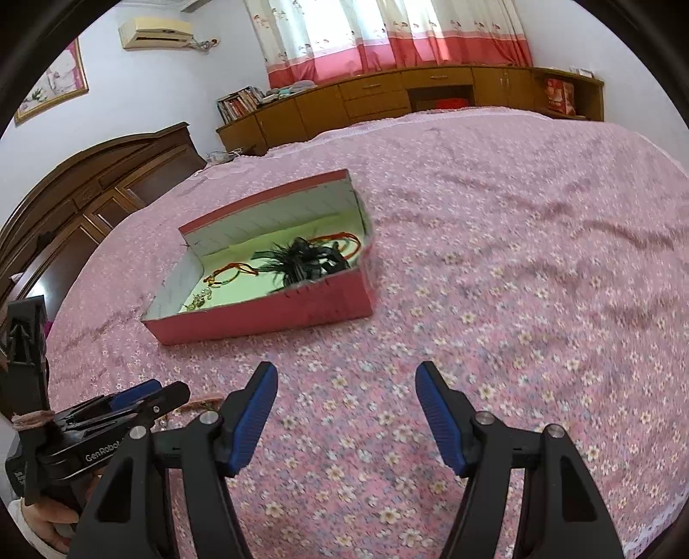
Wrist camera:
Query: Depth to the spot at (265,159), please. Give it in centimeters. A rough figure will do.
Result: Close to 98 cm.
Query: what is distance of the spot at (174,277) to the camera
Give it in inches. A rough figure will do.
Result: The camera is 13 in from the spot at (174,277).
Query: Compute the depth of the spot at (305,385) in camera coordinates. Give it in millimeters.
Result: Roughly 194 mm from the viewpoint.
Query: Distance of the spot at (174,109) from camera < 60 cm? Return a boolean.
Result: False
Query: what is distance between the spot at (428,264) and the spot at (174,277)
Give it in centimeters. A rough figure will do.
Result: Roughly 33 cm in a straight line.
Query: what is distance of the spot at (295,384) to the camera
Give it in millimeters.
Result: 198 mm from the camera.
